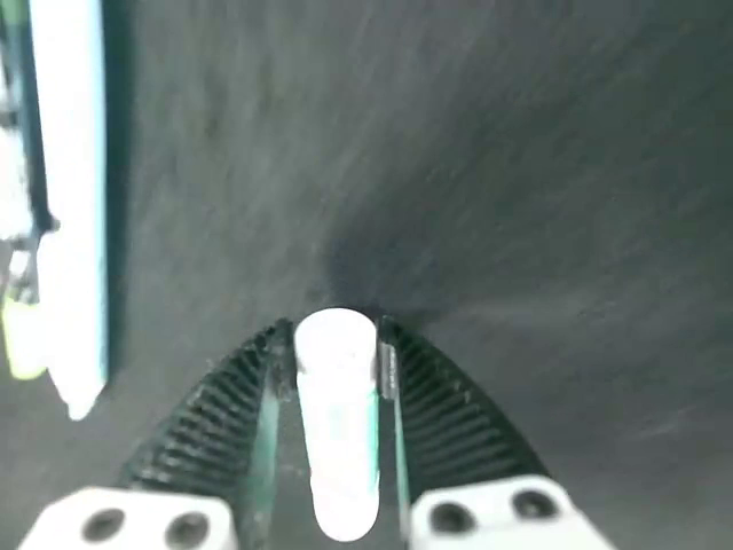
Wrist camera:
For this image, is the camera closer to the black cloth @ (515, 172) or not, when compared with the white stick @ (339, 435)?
yep
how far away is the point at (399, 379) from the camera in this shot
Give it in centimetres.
11.1 cm
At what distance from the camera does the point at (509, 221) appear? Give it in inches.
4.5 in
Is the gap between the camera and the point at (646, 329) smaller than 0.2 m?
yep
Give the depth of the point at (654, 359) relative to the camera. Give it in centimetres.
13.2 cm
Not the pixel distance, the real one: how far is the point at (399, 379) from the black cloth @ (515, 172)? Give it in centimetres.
5.0 cm
